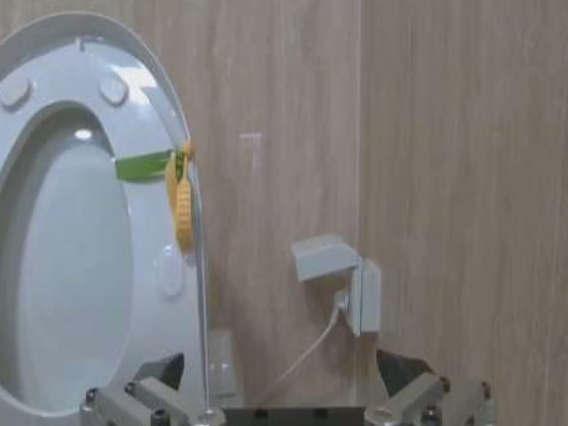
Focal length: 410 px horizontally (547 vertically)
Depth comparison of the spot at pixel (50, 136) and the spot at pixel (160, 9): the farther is the spot at pixel (160, 9).
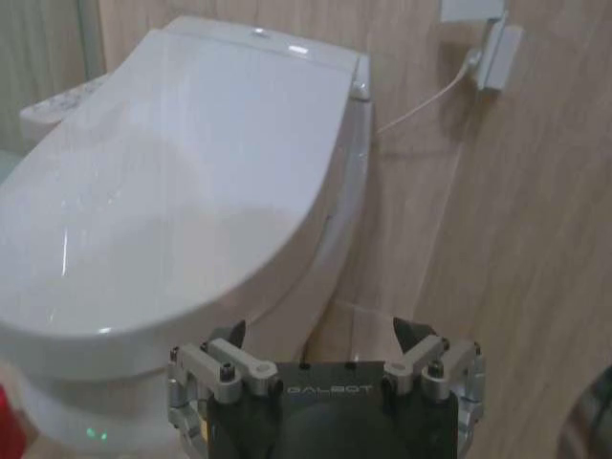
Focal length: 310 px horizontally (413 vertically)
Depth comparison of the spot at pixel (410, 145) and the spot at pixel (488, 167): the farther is the spot at pixel (410, 145).
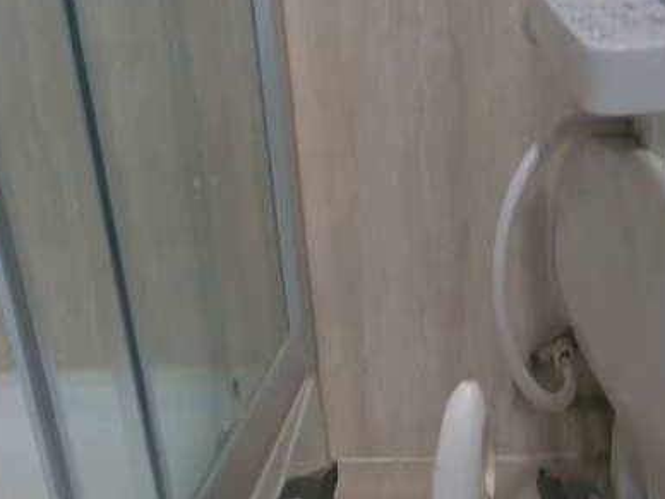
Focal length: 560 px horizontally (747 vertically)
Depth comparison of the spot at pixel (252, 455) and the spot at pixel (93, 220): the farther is the spot at pixel (252, 455).
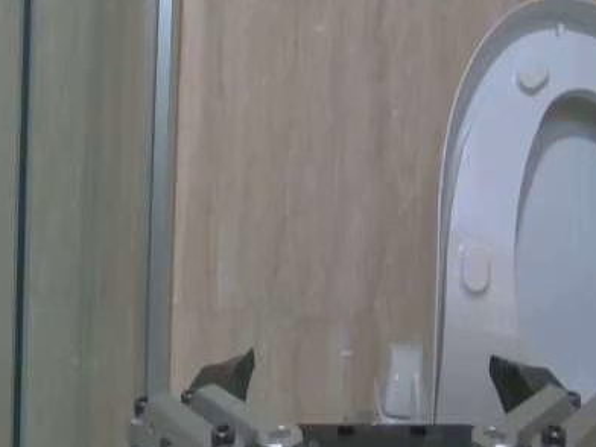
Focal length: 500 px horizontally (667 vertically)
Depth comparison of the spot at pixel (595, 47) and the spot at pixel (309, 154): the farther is the spot at pixel (309, 154).
